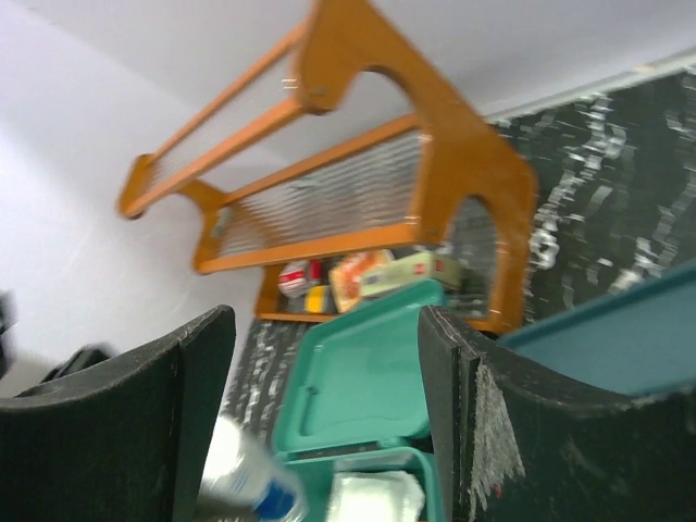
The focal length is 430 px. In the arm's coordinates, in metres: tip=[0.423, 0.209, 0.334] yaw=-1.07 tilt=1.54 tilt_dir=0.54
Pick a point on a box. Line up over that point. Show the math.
Box: at (407, 271)
Spot straight below the gripper: (637, 449)
Gap right in the picture ~ -0.140 m
Gap up in the picture ~ 0.207 m
Picture right, in the arm's axes = (cos(yaw), sin(yaw)) = (cos(-1.07), sin(-1.07)) = (0.480, -0.877)
Picture up, in the arm's axes = (-sin(yaw), cos(yaw)) = (0.877, 0.480)
Move = gap right * picture right + gap up * picture up = -0.140 * (0.480, -0.877) + 0.207 * (0.877, 0.480) = (0.114, 0.222) m
New position = tip + move = (0.423, 0.209) + (0.114, 0.222) = (0.537, 0.431) m
Length of the move = sqrt(0.114**2 + 0.222**2) = 0.250 m
Lined up to begin with (within 0.02 m)? 0.250 >= 0.02, so no
